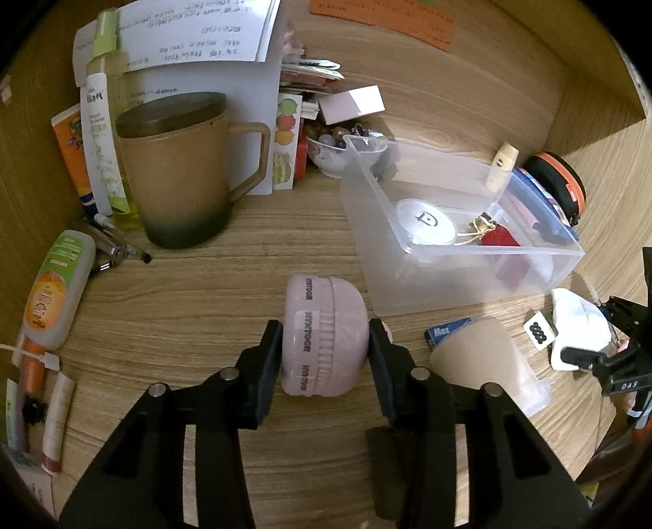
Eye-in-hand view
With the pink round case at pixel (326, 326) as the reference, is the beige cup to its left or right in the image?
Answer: right
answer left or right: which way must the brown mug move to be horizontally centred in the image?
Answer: right
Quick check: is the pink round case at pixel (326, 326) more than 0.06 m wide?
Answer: No
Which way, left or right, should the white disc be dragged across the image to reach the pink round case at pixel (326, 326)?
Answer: left
